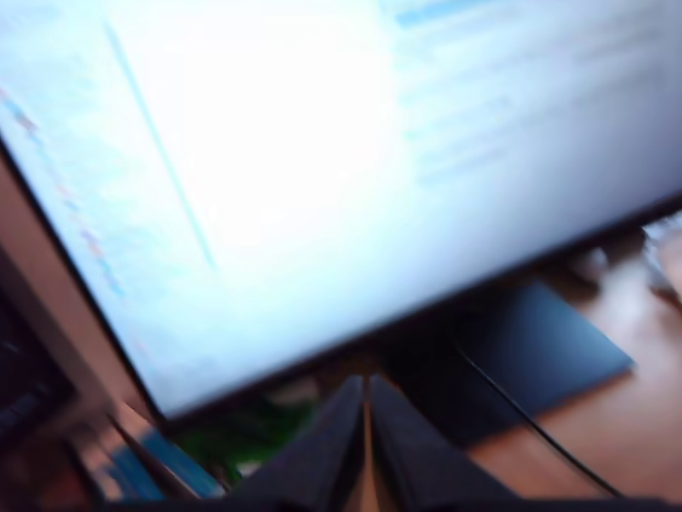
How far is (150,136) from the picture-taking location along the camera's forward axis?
289 mm

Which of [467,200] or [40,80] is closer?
[40,80]

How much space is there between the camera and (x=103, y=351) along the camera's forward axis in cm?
45.2

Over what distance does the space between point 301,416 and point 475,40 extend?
12.46 inches

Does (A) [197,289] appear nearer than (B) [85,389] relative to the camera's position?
Yes

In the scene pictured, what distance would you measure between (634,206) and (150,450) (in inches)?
16.38

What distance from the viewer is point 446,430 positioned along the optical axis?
437 millimetres

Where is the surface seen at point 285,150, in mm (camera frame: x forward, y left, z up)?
(316, 31, 60)

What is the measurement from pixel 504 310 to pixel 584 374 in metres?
0.100

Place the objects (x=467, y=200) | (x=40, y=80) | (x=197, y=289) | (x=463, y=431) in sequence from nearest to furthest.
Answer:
(x=40, y=80), (x=197, y=289), (x=467, y=200), (x=463, y=431)

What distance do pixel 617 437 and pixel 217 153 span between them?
355 mm

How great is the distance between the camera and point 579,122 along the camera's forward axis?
380 mm

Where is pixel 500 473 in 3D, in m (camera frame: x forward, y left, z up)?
(0.400, -0.118, -0.162)

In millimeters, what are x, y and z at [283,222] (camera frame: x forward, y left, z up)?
(333, 35, 21)

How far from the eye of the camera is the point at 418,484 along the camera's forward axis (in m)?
0.081

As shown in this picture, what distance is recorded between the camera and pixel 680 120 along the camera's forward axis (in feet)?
1.353

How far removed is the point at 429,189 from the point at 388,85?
74 millimetres

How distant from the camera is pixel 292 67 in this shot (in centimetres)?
29.8

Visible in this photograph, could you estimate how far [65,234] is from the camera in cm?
29.6

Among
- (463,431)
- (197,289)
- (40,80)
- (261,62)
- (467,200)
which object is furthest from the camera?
(463,431)

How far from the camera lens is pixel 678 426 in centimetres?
40.7

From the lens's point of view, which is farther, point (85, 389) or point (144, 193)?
point (85, 389)

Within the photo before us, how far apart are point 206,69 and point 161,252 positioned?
10.4cm
